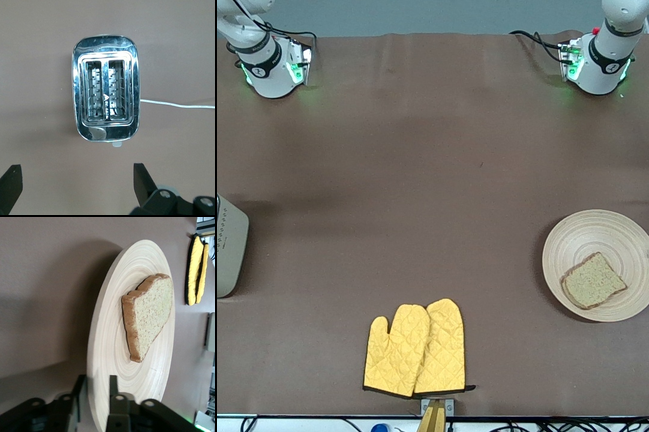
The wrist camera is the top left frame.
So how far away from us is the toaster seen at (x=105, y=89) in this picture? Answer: ~436 mm
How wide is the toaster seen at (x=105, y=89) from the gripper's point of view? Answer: ~155 mm
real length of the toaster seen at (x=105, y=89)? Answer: ~247 mm
